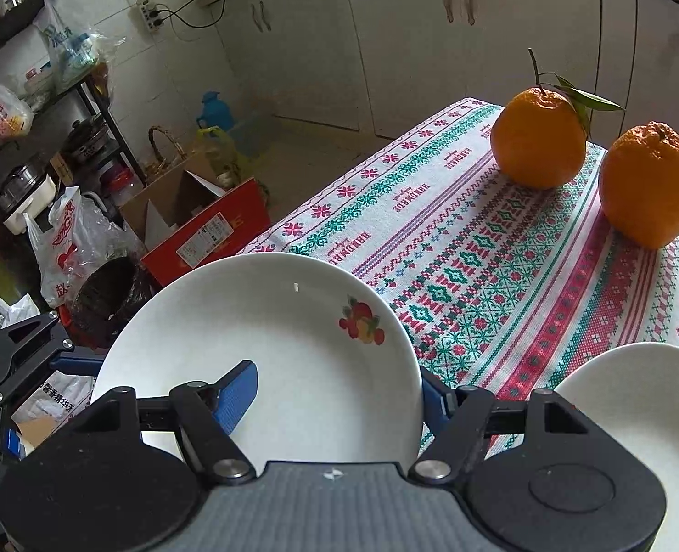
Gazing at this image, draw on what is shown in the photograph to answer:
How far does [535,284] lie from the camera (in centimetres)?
18.7

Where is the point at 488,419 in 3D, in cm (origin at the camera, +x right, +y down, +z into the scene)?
(4.0, 3.7, 7.9)

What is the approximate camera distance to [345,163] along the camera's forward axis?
1331 mm

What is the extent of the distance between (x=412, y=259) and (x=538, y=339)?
0.094 meters

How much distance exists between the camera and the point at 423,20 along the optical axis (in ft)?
2.438

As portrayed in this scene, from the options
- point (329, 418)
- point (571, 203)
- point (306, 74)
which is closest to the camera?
point (329, 418)

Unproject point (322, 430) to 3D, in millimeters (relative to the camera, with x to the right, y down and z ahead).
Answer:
(-7, 67, 139)

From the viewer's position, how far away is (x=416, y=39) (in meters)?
0.810

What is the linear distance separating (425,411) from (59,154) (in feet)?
4.772

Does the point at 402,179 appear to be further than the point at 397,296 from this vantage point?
Yes

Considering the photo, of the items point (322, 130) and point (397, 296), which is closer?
point (397, 296)

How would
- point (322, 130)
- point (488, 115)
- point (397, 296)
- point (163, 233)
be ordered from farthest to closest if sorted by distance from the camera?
point (322, 130)
point (163, 233)
point (488, 115)
point (397, 296)

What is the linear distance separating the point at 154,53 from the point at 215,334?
162.5cm

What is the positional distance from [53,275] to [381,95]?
4.208 ft

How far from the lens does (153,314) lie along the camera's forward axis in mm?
169

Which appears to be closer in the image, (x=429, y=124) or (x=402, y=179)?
(x=402, y=179)

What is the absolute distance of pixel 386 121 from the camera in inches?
45.00

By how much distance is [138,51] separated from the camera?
1086 mm

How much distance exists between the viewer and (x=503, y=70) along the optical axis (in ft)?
2.330

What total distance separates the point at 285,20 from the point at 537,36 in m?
0.915

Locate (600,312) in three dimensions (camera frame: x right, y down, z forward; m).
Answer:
(0.160, 0.020, 0.164)

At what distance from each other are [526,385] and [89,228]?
1130 mm

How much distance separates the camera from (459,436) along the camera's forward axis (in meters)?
0.068
